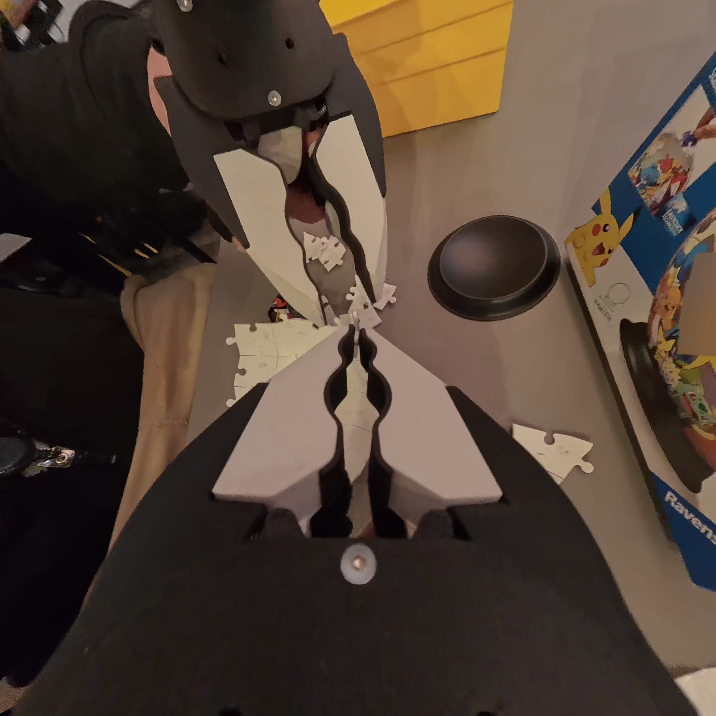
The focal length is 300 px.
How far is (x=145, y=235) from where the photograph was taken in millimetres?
1181

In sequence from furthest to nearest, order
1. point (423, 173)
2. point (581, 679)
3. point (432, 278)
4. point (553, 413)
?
point (423, 173), point (432, 278), point (553, 413), point (581, 679)

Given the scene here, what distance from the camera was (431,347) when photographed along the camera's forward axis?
0.223 m

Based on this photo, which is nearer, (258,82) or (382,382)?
(382,382)

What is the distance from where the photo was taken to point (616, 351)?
0.163m

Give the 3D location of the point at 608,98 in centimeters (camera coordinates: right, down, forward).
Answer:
(20.2, -20.9, 24.2)

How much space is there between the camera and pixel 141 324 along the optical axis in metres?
0.352

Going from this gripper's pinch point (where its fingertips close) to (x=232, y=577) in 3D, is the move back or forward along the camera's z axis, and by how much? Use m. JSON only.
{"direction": "back", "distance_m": 0.105}

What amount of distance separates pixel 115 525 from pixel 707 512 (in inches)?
15.20

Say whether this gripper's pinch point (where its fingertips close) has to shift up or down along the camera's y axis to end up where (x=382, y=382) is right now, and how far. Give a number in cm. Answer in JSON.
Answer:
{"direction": "down", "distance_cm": 2.3}

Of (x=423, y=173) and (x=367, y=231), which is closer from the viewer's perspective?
(x=367, y=231)

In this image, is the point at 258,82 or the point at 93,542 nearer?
the point at 258,82

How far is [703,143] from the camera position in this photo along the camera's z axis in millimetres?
117

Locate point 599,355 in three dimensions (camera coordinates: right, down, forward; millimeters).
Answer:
(148, -2, 184)

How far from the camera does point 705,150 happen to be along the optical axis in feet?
0.380

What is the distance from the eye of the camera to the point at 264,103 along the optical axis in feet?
0.435

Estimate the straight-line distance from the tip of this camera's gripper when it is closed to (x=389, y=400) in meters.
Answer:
0.069

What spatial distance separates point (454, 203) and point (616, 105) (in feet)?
0.458

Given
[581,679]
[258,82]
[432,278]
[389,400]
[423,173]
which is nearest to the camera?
[581,679]

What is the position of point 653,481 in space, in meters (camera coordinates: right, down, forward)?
(0.143, 0.060, 0.146)

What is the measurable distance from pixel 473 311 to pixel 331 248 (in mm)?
148

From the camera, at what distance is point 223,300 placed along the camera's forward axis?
32.2 cm

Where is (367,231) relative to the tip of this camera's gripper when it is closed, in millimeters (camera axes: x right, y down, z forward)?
(5, -53, 9)

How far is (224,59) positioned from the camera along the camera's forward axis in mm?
127

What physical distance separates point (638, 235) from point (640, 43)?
0.811ft

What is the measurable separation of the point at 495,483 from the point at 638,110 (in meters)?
0.328

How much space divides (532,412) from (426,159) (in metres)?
0.251
